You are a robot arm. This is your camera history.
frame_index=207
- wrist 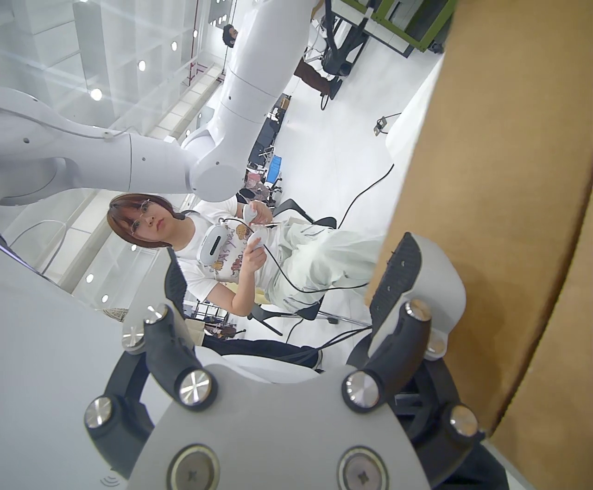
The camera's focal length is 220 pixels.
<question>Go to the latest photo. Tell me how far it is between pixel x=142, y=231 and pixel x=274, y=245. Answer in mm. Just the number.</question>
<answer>445</answer>
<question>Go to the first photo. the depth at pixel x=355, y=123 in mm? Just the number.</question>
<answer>2072</answer>
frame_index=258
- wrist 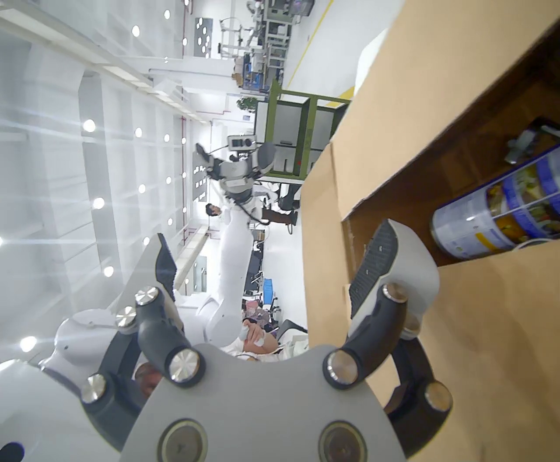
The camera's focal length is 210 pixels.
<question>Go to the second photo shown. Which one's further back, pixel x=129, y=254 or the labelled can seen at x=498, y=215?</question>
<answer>pixel x=129, y=254</answer>
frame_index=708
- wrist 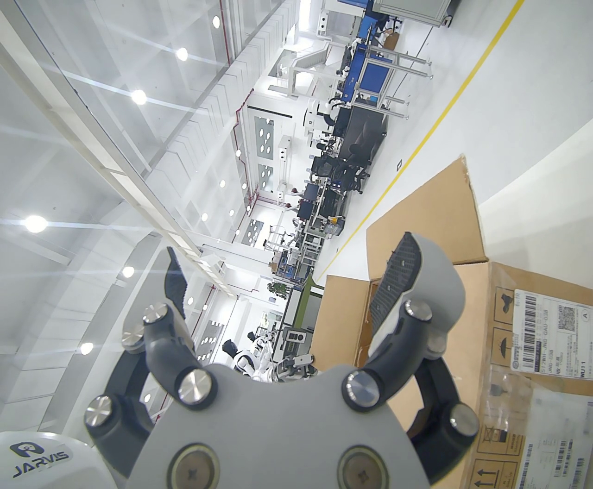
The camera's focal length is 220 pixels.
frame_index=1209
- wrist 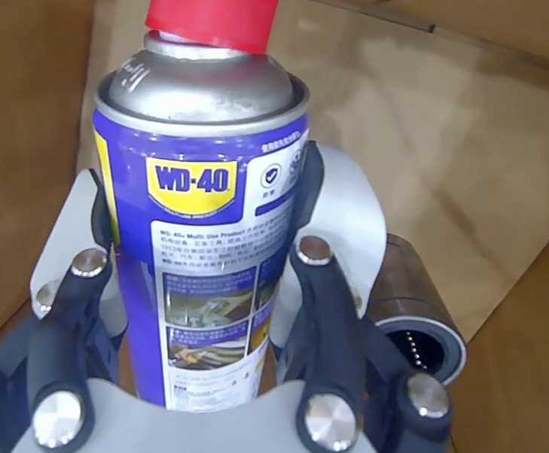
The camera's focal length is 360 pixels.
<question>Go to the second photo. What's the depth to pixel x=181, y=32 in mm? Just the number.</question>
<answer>5262</answer>
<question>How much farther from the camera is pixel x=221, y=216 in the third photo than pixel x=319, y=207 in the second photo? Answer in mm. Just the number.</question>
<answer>6693</answer>
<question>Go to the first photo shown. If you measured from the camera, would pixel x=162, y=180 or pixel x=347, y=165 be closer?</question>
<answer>pixel x=162, y=180</answer>
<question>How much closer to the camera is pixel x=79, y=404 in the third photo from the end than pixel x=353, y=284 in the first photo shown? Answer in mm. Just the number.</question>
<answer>410</answer>
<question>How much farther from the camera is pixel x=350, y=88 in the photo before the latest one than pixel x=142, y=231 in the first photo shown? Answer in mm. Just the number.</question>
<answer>2472</answer>
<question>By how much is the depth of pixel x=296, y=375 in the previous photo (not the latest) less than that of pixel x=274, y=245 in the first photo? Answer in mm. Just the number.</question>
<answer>305</answer>
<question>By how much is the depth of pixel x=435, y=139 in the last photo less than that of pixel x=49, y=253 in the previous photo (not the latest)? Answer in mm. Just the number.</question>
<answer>3196</answer>
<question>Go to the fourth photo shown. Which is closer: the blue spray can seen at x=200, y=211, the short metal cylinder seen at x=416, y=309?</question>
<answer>blue spray can</answer>
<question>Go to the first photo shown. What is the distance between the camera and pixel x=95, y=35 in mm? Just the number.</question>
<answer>3485</answer>
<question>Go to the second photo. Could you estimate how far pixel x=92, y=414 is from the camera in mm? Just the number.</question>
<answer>50</answer>
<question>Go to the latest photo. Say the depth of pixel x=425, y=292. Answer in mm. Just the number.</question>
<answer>188</answer>
